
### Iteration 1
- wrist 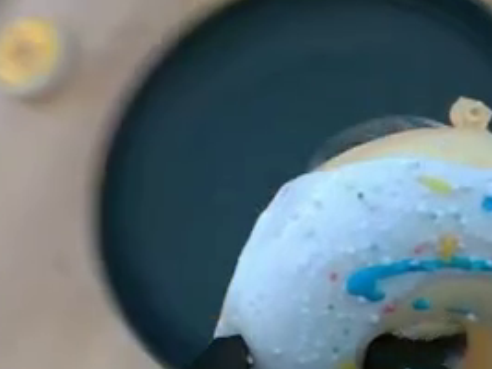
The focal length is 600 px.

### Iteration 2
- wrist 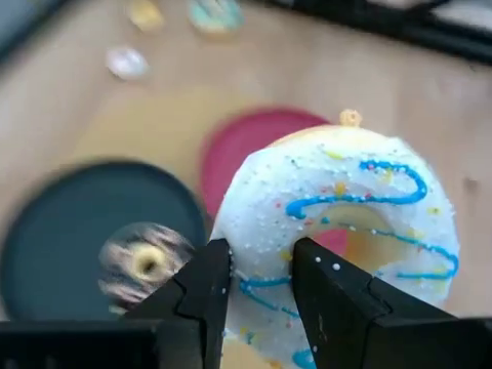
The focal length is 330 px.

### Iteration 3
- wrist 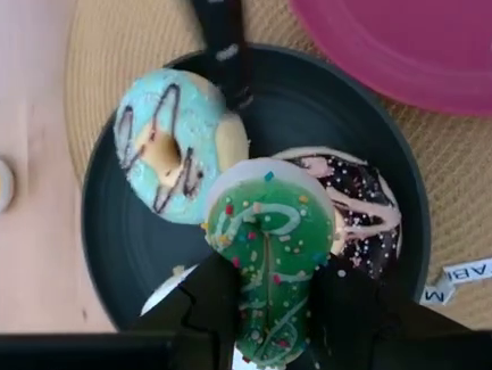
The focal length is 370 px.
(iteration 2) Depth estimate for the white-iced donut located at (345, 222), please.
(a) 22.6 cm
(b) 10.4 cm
b

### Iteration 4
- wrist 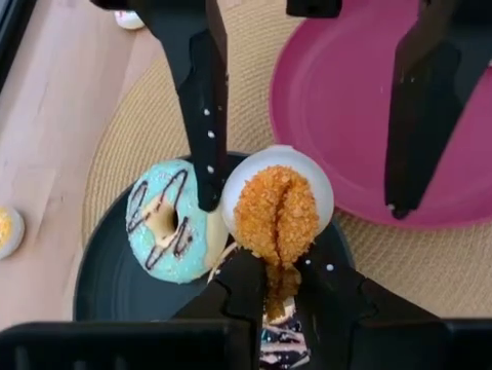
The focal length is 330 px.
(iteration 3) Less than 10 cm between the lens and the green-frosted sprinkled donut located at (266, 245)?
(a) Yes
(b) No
a
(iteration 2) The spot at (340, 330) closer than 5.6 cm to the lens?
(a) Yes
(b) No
b
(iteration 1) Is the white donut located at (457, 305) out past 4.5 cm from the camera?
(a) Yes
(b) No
a
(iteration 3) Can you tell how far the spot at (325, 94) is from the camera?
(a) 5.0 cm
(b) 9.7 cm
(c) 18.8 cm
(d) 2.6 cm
c
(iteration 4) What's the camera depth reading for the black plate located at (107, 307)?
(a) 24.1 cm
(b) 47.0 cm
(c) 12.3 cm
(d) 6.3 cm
a
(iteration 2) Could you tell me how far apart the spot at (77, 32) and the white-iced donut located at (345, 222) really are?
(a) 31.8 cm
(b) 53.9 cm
b
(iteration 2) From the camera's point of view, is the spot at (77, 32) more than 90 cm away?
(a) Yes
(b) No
b
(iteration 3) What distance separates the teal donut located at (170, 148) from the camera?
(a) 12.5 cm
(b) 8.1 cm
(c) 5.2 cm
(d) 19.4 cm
d
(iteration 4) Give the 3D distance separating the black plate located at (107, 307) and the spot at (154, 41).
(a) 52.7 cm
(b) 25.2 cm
b
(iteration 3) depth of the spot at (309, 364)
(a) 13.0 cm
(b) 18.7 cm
b
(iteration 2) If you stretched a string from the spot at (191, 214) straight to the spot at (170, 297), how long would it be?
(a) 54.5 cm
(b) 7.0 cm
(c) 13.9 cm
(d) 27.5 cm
d
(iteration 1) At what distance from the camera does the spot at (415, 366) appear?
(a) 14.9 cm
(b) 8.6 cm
b
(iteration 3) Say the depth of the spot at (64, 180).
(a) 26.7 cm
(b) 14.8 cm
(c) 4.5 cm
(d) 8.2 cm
a
